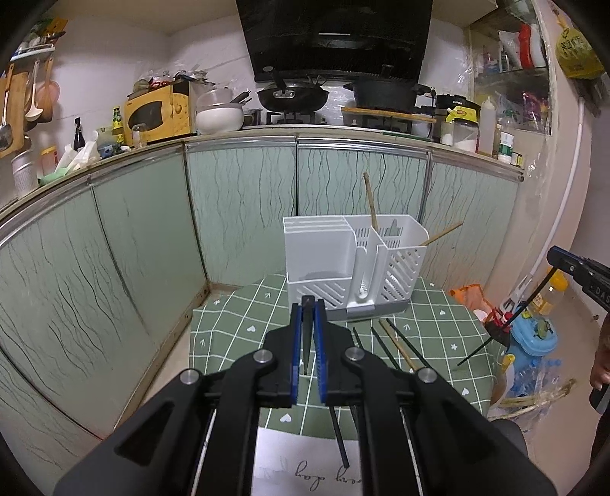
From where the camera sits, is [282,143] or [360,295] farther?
[282,143]

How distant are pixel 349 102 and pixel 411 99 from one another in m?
0.413

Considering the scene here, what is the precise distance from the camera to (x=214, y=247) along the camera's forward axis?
3.211ft

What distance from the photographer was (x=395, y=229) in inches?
16.69

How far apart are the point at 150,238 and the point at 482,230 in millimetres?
1219

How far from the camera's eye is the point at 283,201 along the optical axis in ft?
2.690

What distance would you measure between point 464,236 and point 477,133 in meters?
0.410

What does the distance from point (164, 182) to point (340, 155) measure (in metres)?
0.616

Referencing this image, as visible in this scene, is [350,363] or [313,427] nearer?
[350,363]

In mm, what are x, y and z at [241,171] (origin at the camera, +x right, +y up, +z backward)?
(-228, 298, -783)

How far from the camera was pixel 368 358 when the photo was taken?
0.073m

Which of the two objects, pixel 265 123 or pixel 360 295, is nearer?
pixel 360 295

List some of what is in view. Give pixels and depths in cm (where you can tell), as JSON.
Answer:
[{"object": "white utensil holder", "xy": [355, 267], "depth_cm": 36.8}, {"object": "white paper", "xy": [297, 466]}, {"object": "green checked table", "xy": [236, 328], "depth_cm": 40.0}, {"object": "dark chopstick", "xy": [306, 351]}]

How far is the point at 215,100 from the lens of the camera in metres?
0.676

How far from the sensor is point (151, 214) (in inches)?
25.89

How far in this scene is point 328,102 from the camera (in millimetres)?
1087

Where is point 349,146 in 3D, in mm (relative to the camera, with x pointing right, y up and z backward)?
(140, 346, -690)

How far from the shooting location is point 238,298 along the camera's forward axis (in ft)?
1.534
